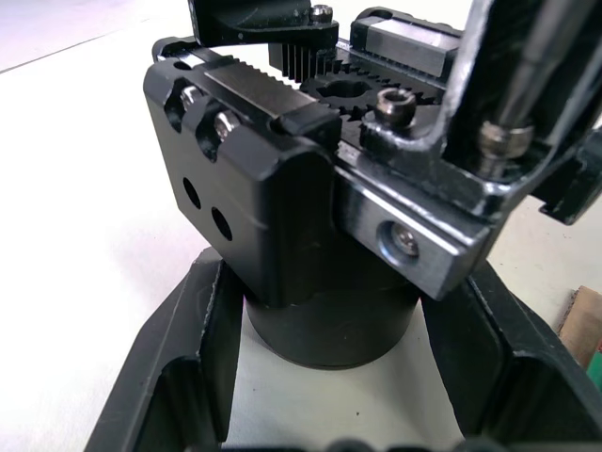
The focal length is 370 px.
> Taking 2.1 inches as the threshold, is the surface at (252, 359) beyond it from the camera? Yes or no?
yes
> Estimate depth: the surface at (291, 303). [inches] Number only.
2.6
> Estimate how far from the lens the surface at (460, 339) is. [inches] Number only.
2.8
> Is it more than 1 inch from the camera to the surface at (345, 114)? Yes or no?
yes
> How far does the surface at (182, 153) sit from the surface at (460, 339) in inches? Number only.
2.5
> Does the gap between the lens and the surface at (229, 367) exceed 6.3 inches? Yes or no?
no
